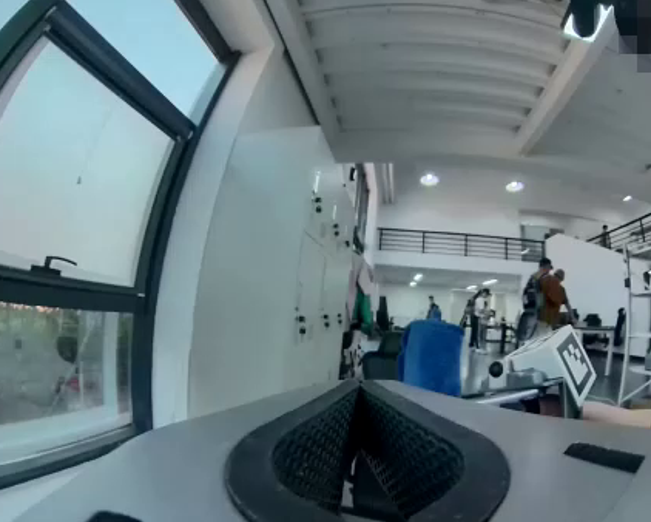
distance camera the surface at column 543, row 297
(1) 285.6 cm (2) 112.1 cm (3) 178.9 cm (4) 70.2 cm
(3)

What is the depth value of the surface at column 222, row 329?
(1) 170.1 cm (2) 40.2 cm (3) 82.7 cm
(3)

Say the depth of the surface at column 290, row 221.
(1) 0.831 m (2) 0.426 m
(1)

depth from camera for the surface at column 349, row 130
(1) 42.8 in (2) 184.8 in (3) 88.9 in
(3)

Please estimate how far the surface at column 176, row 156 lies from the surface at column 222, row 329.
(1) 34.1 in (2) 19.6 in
(1)

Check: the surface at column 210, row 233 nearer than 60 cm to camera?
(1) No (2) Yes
(1)

